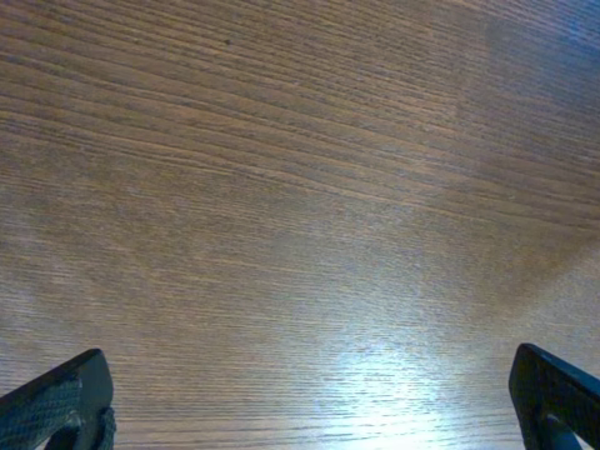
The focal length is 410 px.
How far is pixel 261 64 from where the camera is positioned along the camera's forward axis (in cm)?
18.9

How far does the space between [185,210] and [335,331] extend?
0.108 metres

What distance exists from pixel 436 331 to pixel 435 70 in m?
0.152

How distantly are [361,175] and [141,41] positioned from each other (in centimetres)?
11.9

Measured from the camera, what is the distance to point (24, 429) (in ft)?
0.228

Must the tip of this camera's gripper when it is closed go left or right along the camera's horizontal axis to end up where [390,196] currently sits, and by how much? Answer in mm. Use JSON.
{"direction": "right", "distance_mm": 47}

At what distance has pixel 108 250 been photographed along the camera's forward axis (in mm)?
199

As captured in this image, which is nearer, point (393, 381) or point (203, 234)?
point (203, 234)

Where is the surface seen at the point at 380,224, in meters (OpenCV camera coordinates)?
(0.044, 0.000, 0.222)

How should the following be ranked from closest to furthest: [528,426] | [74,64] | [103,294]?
[528,426]
[74,64]
[103,294]

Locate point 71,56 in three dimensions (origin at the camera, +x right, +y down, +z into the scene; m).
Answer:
(-0.097, -0.072, 0.175)

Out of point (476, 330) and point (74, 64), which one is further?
point (476, 330)

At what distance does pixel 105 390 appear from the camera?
0.313 feet

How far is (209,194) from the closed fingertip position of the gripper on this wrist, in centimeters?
12.5

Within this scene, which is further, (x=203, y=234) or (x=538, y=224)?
(x=538, y=224)

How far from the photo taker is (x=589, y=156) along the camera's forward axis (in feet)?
0.770

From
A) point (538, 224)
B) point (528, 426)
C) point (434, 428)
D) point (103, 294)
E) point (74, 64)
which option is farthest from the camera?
point (434, 428)

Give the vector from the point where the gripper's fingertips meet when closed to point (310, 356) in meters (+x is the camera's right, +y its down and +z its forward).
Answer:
(0.004, 0.043, 0.141)

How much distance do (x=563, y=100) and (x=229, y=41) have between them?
185 mm

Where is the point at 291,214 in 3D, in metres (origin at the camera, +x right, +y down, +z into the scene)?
(-0.004, -0.005, 0.211)

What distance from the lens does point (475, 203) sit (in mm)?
229

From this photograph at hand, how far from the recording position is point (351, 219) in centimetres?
21.8

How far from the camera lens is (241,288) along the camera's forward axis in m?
0.216

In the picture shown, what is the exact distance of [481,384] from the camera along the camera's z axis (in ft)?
0.875

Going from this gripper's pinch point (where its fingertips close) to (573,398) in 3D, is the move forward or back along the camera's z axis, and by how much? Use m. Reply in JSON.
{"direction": "back", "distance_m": 0.023}

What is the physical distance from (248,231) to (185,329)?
63 mm

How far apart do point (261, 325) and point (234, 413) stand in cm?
5.8
